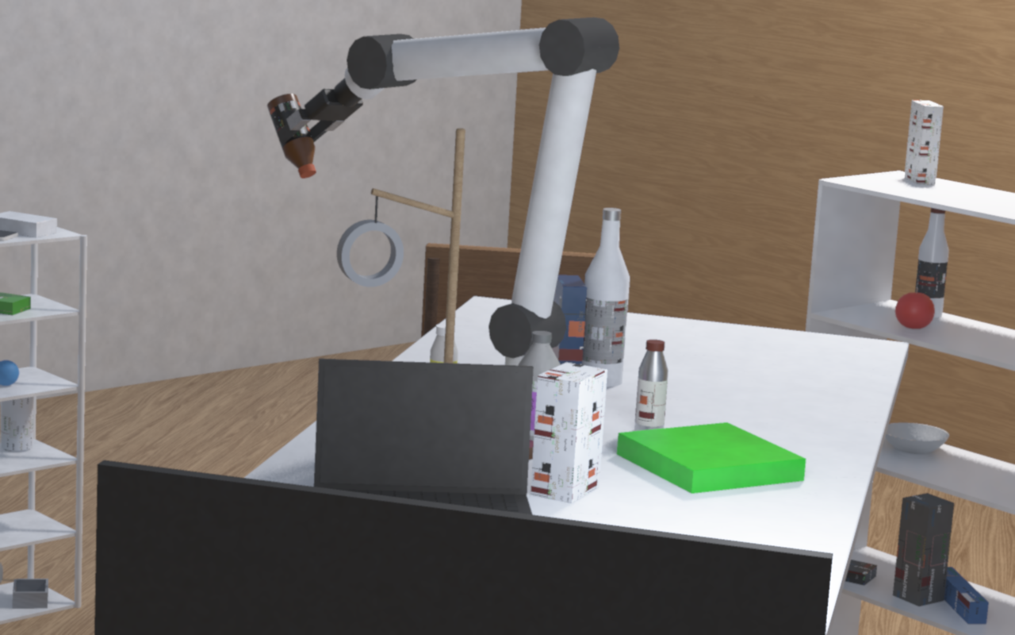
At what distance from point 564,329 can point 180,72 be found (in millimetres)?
3420

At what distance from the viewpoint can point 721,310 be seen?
724.3 centimetres

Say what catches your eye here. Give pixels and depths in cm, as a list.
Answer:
- box [710,457]: 332.5 cm

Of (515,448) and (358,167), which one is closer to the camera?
(515,448)

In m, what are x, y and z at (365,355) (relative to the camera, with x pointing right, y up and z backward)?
(-0.473, -0.129, -7.511)

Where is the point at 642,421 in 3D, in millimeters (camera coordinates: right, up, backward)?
(214, -165, -3556)

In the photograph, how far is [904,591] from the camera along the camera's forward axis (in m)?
4.570

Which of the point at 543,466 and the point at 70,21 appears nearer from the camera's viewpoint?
the point at 543,466

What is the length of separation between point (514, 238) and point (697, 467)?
4691 mm

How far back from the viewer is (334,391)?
10.265ft

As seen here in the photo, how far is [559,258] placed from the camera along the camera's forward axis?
365.7cm

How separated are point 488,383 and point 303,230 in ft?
13.896

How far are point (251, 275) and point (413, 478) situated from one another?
4129 millimetres

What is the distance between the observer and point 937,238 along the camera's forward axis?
15.112 ft

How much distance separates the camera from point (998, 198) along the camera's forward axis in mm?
4454

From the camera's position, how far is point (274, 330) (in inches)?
288.18

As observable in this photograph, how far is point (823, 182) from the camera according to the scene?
454.4cm

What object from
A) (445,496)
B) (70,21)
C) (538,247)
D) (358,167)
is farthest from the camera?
(358,167)
